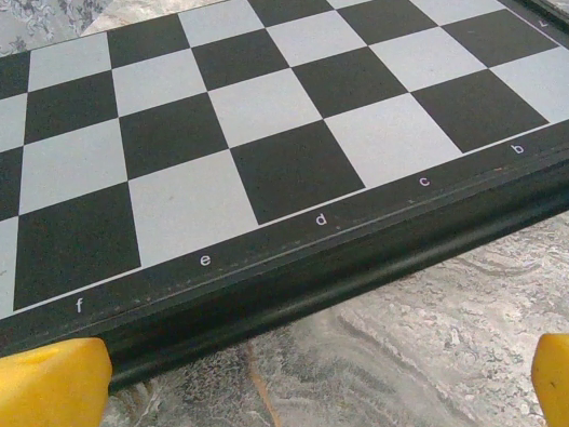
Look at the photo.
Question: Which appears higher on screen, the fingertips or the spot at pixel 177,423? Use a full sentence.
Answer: The fingertips are higher in the camera image.

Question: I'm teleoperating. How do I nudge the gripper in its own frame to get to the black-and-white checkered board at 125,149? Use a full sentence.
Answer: In the end effector's own frame, reaching the black-and-white checkered board at 125,149 takes a move of 7.8 centimetres left, 1.7 centimetres up and 9.3 centimetres forward.

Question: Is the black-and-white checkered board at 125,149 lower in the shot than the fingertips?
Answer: No.

